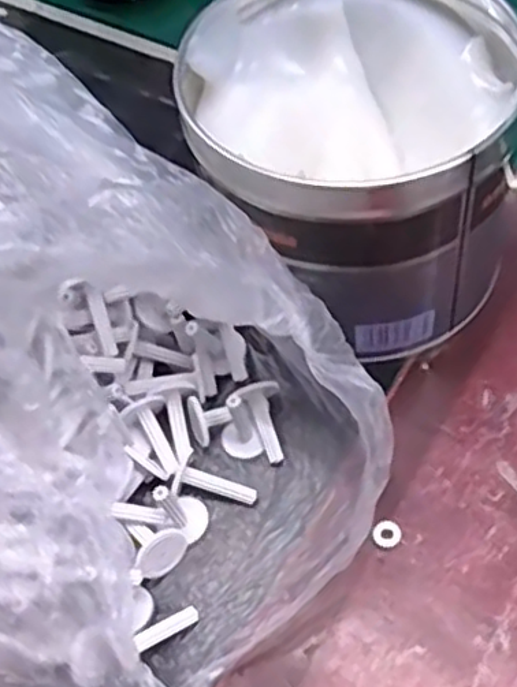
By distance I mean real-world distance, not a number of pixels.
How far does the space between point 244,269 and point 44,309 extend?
3.14 inches

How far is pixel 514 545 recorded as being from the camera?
0.282 m

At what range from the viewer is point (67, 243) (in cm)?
25.7

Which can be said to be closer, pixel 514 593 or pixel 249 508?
pixel 514 593

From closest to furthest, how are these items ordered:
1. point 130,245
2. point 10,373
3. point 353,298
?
point 130,245, point 10,373, point 353,298

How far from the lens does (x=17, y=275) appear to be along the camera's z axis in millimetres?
276

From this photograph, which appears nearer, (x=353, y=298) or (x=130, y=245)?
(x=130, y=245)

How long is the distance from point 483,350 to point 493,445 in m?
0.047

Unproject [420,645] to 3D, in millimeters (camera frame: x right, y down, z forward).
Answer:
(57, 108, 265)

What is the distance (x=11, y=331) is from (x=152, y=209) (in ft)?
0.240

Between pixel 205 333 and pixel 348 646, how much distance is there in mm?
139

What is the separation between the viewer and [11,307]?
0.285m

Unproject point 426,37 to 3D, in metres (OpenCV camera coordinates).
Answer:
(0.069, -0.124, 0.332)

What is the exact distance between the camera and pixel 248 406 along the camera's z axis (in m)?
0.320

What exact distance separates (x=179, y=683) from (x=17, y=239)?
15.7cm

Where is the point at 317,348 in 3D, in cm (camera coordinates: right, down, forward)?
(2.1, 0.2, 27.0)

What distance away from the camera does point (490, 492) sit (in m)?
0.295

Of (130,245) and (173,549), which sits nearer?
(130,245)

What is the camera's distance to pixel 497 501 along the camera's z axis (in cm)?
29.2

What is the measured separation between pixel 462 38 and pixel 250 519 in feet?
0.689

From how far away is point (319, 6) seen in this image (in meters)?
0.338

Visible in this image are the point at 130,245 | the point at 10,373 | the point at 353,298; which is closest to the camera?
the point at 130,245

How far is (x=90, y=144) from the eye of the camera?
0.284 metres
